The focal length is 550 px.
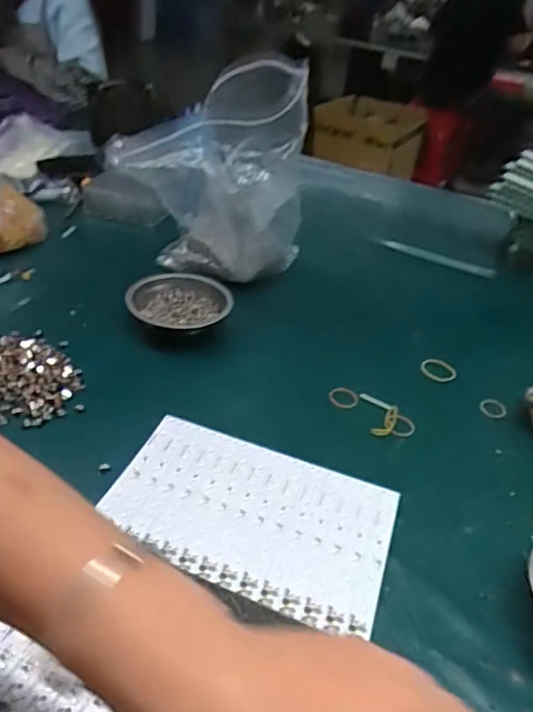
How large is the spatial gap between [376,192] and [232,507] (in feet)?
2.953

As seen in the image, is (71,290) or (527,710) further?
(71,290)

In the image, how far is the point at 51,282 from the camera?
0.751 meters

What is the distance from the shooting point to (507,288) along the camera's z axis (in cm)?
95.6

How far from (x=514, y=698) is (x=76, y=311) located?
58.7 centimetres

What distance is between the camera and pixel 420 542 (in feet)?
1.579

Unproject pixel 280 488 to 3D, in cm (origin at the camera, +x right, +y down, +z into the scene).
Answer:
(1.3, 12.1, 50.6)

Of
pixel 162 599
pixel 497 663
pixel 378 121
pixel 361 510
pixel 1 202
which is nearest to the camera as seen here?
pixel 162 599

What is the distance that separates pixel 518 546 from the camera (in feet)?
1.592

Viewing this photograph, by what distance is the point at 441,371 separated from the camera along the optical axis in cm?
69.9

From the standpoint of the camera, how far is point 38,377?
0.575 meters

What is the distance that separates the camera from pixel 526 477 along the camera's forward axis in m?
0.564

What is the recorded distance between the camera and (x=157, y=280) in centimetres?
71.9

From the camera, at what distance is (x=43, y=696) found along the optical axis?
333 millimetres

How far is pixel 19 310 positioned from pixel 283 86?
0.417 meters

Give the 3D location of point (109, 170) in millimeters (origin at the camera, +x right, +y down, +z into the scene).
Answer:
(-259, -306, 916)

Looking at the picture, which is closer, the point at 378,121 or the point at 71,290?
the point at 71,290

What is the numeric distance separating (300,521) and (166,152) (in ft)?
1.408

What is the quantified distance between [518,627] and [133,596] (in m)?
0.336

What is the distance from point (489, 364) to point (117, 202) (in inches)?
27.92

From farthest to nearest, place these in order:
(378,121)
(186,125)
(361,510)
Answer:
1. (378,121)
2. (186,125)
3. (361,510)

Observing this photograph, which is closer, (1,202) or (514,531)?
(514,531)

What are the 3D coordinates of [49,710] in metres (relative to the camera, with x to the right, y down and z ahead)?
(-0.128, 0.209, 0.326)
